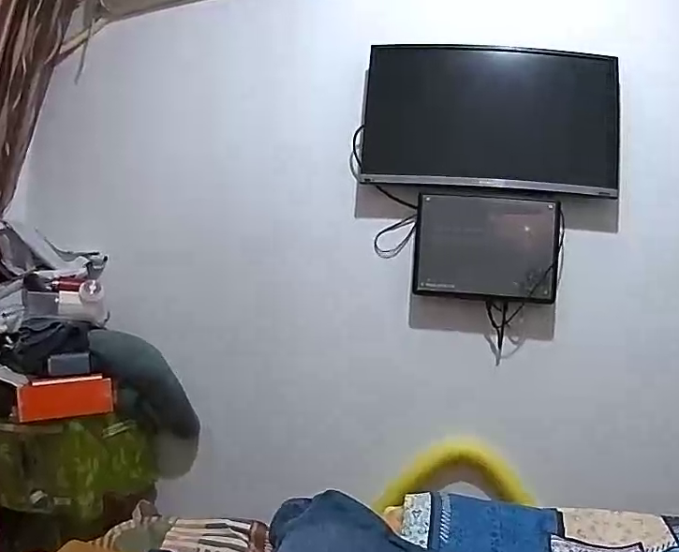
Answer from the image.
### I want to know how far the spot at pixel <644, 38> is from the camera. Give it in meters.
Approximately 1.472 m.

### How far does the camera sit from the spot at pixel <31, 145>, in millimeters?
Approximately 1955 mm.

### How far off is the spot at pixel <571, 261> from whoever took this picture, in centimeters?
Approximately 149.5 cm.

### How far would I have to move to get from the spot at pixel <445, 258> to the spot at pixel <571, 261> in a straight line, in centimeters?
Approximately 35.6 cm.

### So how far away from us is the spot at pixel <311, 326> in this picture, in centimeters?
Approximately 165.9 cm.

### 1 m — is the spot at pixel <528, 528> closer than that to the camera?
Yes.

